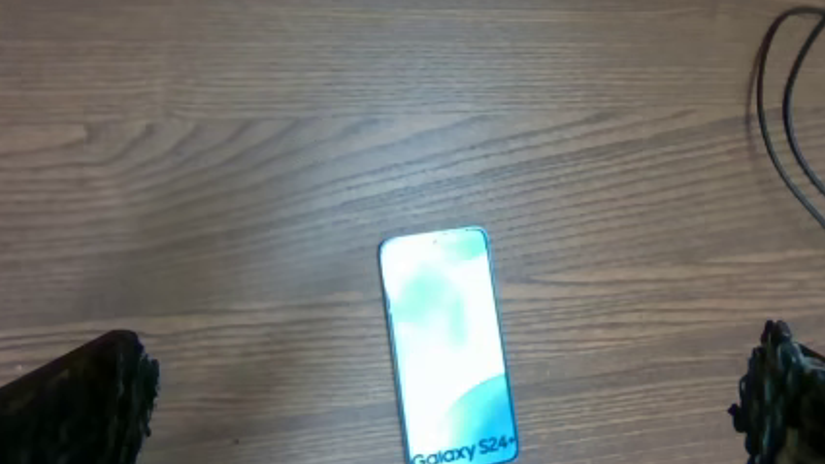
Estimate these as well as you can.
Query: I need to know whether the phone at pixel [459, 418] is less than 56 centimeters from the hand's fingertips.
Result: Yes
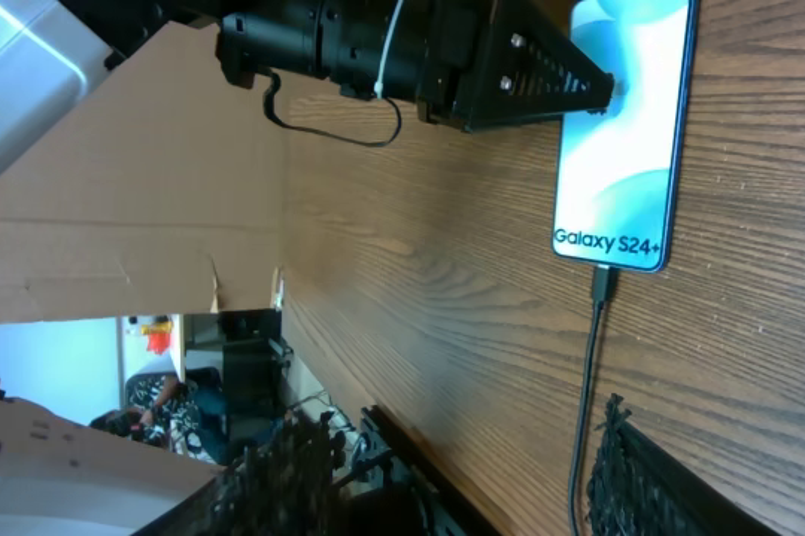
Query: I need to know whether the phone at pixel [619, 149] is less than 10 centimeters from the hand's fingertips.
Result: No
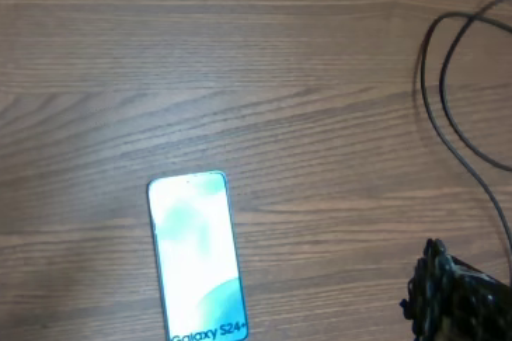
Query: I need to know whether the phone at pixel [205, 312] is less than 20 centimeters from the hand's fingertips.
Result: No
